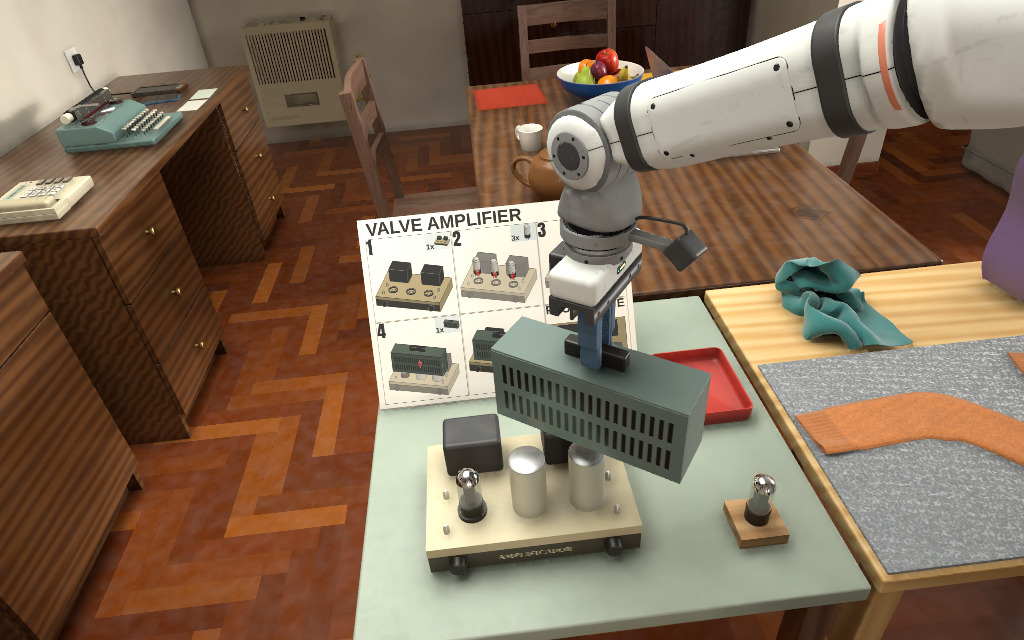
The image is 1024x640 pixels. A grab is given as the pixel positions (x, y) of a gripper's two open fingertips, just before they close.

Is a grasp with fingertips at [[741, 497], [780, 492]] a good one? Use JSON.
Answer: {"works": true}

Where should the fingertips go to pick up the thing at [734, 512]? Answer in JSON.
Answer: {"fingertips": [[741, 497], [779, 492]]}

